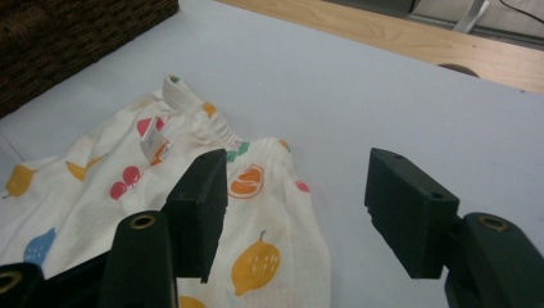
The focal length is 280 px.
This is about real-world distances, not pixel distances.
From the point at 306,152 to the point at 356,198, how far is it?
53mm

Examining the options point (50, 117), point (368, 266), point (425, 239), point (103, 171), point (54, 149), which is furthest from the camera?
point (50, 117)

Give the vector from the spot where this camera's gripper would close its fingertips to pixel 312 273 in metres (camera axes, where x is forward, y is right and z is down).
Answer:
(0.056, 0.016, 0.066)

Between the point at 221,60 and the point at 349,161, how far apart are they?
0.183 meters

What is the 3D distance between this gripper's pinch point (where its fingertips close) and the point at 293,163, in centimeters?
10.4

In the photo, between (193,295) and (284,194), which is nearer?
(193,295)

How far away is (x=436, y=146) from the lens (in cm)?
21.0

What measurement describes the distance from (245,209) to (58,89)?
0.271 meters

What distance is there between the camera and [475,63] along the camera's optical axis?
0.948ft

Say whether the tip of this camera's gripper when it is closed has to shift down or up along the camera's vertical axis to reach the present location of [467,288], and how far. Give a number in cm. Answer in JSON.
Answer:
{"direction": "down", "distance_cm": 2.4}

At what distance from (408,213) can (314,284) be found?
0.108 m

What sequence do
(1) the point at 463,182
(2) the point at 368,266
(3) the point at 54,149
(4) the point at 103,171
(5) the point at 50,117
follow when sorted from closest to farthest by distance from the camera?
(2) the point at 368,266, (1) the point at 463,182, (4) the point at 103,171, (3) the point at 54,149, (5) the point at 50,117

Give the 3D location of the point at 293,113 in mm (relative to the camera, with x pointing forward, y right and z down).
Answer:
(247, 19, -35)

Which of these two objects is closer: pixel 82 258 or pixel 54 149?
pixel 82 258

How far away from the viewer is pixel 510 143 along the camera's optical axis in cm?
20.5

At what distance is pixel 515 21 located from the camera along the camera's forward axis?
1313mm

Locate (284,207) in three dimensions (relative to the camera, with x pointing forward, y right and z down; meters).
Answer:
(0.195, 0.009, 0.038)

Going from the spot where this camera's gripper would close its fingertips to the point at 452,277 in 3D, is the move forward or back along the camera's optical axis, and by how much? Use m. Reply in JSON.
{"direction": "back", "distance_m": 0.045}

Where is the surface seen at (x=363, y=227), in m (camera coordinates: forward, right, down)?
(0.181, 0.060, 0.048)

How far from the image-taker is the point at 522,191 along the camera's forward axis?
0.182 metres

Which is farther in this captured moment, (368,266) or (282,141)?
(282,141)

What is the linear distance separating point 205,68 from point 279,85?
87mm

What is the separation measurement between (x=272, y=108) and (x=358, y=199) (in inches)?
4.40

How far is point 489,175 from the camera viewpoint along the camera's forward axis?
0.192 meters

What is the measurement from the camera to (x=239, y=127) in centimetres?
24.5

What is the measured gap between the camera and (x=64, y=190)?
0.226 metres

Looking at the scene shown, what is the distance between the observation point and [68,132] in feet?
0.872
